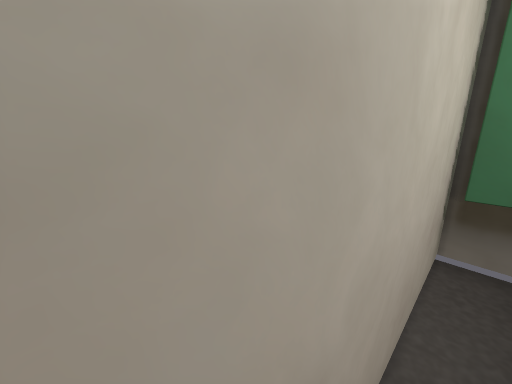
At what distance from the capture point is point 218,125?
18.2 cm

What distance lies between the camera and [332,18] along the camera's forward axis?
0.869ft

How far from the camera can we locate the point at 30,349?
0.124 meters

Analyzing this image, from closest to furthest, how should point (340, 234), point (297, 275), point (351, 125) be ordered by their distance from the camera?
1. point (297, 275)
2. point (351, 125)
3. point (340, 234)

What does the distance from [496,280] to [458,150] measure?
0.983 meters

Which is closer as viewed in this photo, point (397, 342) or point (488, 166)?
point (397, 342)

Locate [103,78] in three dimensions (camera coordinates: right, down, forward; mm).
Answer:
(-88, -65, 125)

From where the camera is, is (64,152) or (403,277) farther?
(403,277)

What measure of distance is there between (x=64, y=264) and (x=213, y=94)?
15.1 cm

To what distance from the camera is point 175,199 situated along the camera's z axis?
0.167 metres

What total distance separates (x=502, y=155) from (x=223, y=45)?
1889mm

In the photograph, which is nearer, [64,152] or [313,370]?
[64,152]

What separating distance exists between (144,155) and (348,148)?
1.025ft

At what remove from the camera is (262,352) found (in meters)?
0.287

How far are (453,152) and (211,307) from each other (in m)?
1.835

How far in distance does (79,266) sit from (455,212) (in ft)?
7.820

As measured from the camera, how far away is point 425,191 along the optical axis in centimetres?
94.1

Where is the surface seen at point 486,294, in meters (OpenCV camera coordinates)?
(1.546, 0.687, 1.458)

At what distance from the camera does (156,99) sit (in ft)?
0.479

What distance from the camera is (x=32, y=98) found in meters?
0.107

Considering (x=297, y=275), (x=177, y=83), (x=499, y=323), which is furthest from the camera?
(x=499, y=323)

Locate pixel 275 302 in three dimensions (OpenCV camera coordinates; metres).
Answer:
(0.026, 0.146, 0.288)

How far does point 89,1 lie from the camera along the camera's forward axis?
0.378ft
